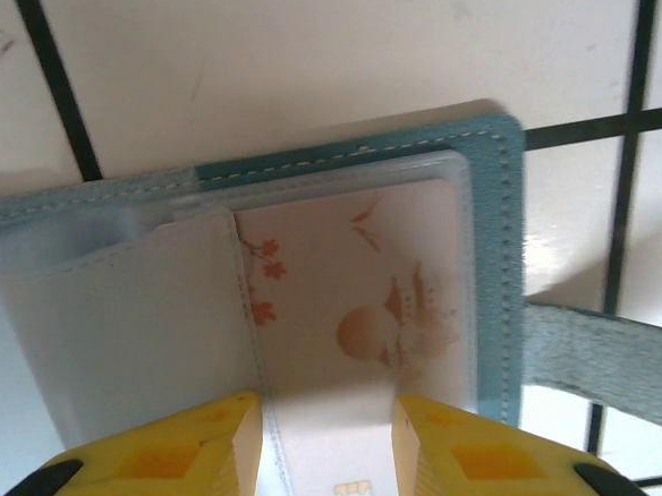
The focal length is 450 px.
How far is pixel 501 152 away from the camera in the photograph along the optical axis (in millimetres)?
81

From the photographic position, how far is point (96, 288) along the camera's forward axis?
8.4 cm

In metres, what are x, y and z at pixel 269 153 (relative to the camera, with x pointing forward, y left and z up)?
(0.081, 0.011, 0.017)

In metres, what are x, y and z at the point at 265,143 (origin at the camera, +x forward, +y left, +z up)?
(0.080, 0.012, 0.019)

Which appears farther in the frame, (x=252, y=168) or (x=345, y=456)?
(x=345, y=456)

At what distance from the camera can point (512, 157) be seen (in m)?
0.082

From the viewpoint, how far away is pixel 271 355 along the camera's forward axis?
9.1cm

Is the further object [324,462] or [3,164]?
[324,462]

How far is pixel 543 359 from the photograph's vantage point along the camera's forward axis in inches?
4.03

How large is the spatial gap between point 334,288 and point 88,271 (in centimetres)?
4.7

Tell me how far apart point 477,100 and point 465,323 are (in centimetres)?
4.3

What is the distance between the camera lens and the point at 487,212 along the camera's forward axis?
0.084 m

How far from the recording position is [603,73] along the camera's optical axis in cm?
8.0

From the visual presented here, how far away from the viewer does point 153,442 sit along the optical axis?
0.069 metres

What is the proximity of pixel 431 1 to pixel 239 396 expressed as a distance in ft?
0.255

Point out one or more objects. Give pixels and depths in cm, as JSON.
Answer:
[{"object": "strap", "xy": [605, 351], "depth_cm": 9.4}, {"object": "pale card", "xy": [379, 294], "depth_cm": 8.7}]
